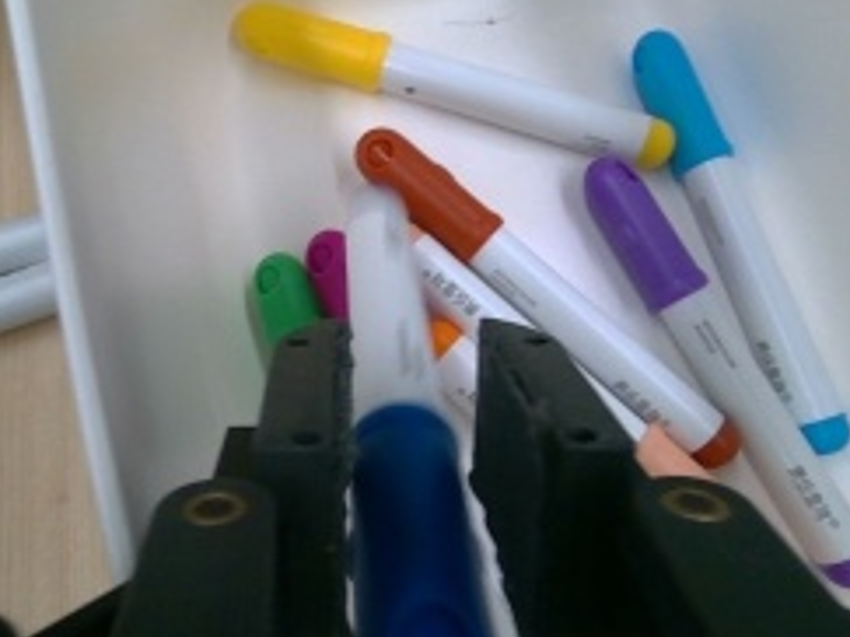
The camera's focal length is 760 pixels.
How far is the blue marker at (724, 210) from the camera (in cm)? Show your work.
True size ≈ 13.3 cm
Endpoints: (648, 37), (831, 453)
Size in pixels = √((831 - 648)² + (453 - 37)²) = 454 px
Distance = focal length · true size / size in pixels = 760 · 13.3 / 454 = 22.3 cm
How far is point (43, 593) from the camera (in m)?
0.21
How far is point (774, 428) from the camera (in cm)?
20.5
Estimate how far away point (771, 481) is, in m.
0.21
